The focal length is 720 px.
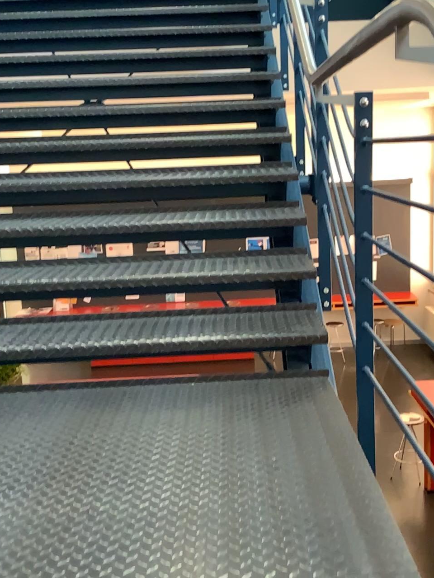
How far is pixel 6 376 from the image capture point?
251 cm

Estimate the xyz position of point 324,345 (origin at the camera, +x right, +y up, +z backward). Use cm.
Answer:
(37, -20, -247)

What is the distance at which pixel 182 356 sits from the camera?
2515 millimetres

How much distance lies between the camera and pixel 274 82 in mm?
3928

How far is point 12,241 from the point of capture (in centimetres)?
301

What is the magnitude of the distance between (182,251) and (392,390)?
1.41 metres

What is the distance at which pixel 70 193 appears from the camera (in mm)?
3240

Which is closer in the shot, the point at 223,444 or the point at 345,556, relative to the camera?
the point at 345,556

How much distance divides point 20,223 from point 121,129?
929 mm

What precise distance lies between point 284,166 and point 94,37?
1913 mm

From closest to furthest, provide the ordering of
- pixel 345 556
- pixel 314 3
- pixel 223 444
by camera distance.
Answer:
pixel 345 556
pixel 223 444
pixel 314 3

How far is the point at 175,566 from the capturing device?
55.2 inches

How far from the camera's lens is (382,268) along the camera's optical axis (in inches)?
79.7

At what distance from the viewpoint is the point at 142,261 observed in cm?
292

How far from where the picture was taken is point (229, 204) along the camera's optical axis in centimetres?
323

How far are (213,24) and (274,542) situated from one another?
12.5ft

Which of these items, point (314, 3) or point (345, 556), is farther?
point (314, 3)

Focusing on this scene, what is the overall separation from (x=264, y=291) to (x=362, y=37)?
1664 millimetres

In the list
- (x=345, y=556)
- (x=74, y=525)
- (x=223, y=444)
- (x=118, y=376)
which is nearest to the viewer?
(x=345, y=556)

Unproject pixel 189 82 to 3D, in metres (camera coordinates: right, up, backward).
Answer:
(-0.16, 1.19, -4.13)

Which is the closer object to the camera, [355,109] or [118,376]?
[355,109]

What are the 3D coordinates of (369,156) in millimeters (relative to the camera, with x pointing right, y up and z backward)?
(428, 373, -2013)

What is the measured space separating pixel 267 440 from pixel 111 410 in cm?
55
